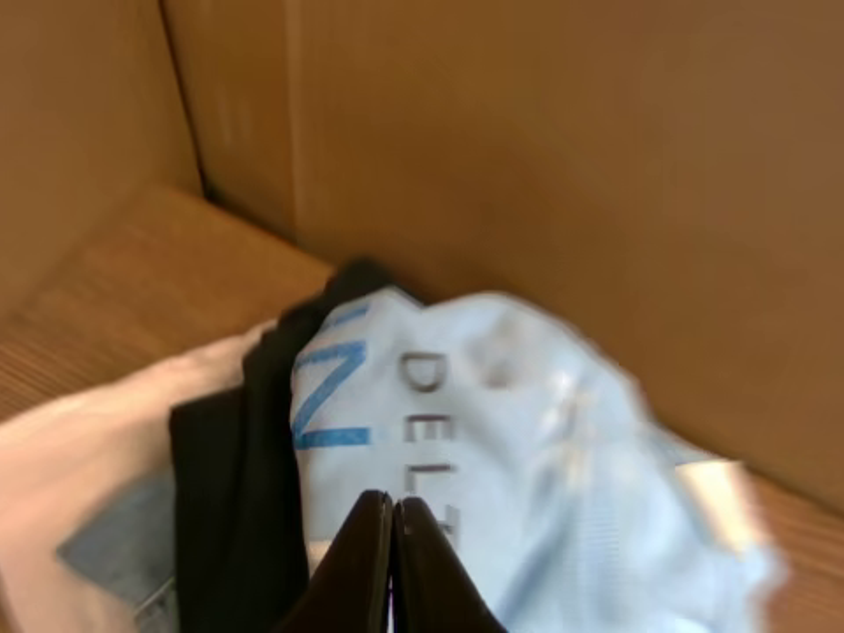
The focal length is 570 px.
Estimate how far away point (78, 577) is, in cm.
24.9
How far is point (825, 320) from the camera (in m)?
0.263
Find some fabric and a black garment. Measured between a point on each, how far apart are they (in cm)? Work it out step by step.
Fabric: at (466, 410), depth ≈ 19.4 cm
Black garment: at (240, 519), depth ≈ 21.6 cm
Offset across the image ≈ 9.5 cm
Depth offset = 21.6 - 19.4 = 2.2 cm
Total distance = sqrt(offset across the image^2 + depth offset^2) = sqrt(9.5^2 + 2.2^2) = 9.8 cm
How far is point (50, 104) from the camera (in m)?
0.313
